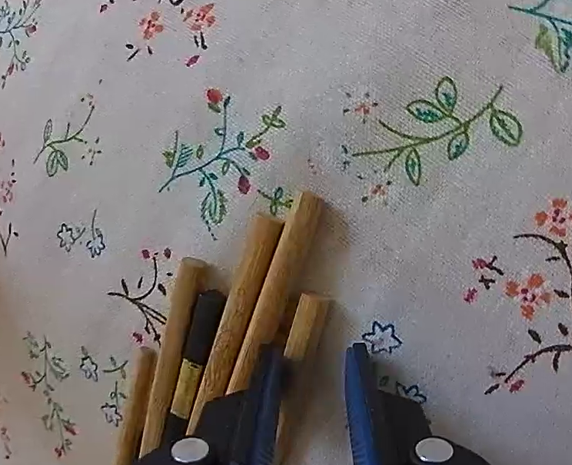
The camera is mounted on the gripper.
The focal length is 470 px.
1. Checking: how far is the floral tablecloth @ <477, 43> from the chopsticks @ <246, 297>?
0.090 m
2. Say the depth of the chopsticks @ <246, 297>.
0.126 m
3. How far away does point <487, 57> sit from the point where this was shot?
0.106 m
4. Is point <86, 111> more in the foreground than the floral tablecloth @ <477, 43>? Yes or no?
no
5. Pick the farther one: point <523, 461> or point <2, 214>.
point <2, 214>
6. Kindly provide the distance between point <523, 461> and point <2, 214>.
0.207 m
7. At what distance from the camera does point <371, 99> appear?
0.117 m
